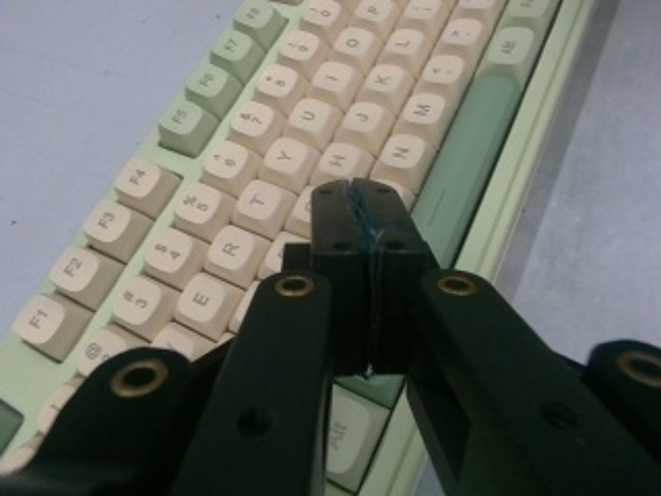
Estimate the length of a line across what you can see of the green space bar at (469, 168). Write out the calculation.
Physical size ≈ 1.7 cm
Edge pixels: (438, 155), (488, 177)
Apparent size = sqrt((488 - 438)^2 + (177 - 155)^2) = 55 px
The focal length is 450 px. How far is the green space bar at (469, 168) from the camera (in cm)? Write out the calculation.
Depth = focal length * physical size / apparent size = 450 * 1.7 / 55 = 13.9 cm
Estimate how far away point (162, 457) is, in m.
0.053
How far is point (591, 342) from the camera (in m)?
0.138
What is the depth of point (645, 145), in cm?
16.1
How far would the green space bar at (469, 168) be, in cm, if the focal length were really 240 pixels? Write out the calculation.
Depth = focal length * physical size / apparent size = 240 * 1.7 / 55 = 7.4 cm
